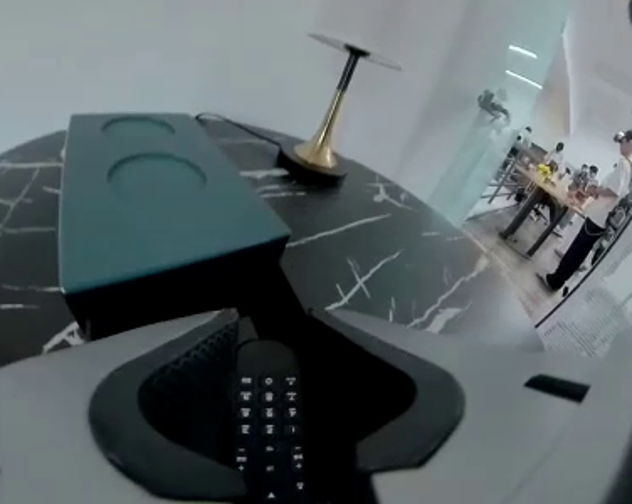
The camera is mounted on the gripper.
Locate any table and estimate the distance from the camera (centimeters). [405, 256], 35 cm
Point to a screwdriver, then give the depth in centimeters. not in the image
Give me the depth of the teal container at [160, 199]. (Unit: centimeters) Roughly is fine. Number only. 16
